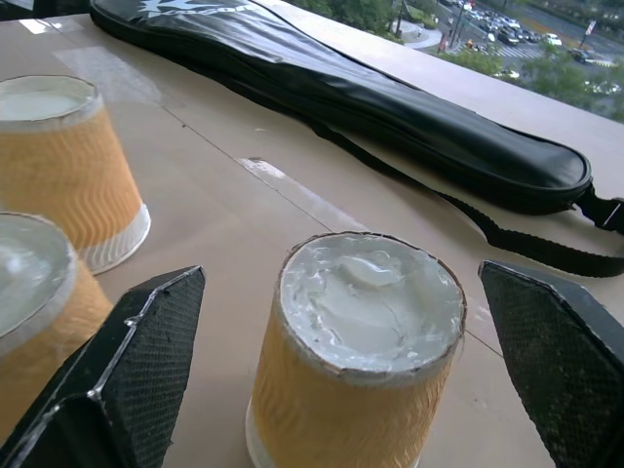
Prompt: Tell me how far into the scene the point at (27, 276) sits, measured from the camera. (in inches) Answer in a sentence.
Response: Along the camera's viewing axis, the point at (27, 276) is 4.0 in out.

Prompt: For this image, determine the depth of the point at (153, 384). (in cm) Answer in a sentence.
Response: The point at (153, 384) has a depth from the camera of 6.9 cm.

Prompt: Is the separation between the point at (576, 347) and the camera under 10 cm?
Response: yep

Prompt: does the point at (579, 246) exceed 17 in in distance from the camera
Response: nope

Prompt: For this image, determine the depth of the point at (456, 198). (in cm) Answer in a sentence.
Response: The distance from the camera to the point at (456, 198) is 27.8 cm.

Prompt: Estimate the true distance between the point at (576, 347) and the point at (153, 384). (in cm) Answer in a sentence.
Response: The direct distance between the point at (576, 347) and the point at (153, 384) works out to 7.5 cm.

